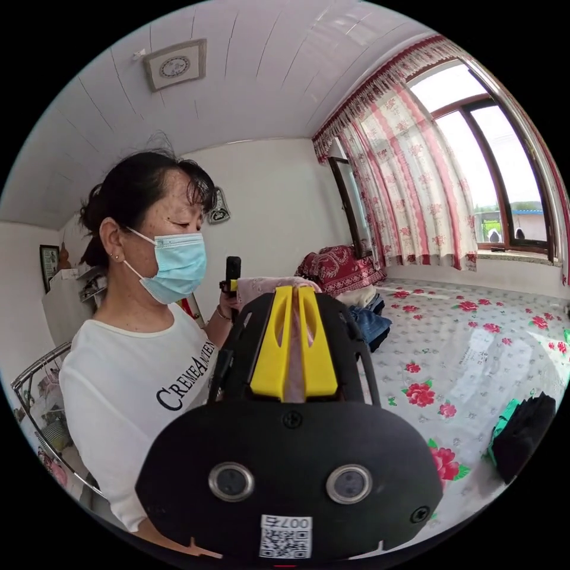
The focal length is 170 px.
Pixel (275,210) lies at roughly 7.4 ft from the camera.
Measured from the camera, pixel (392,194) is 5.1 ft away.
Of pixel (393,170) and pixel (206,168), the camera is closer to pixel (393,170).
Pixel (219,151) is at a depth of 6.3 ft.
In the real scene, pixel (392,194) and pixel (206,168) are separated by 8.3 ft, point to point.
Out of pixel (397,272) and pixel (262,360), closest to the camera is pixel (262,360).
